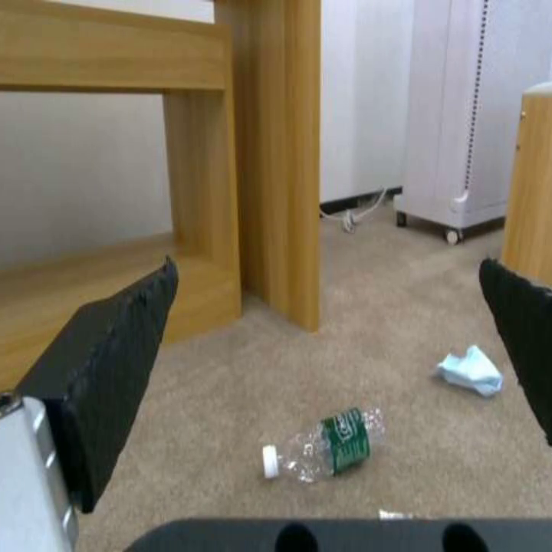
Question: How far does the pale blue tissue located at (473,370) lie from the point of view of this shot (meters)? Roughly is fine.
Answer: 0.54

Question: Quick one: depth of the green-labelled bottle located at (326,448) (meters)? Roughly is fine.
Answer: 0.43

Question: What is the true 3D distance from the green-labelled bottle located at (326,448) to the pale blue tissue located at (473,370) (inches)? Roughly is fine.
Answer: 10

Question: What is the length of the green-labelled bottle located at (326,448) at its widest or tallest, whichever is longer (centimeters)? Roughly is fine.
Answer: 15

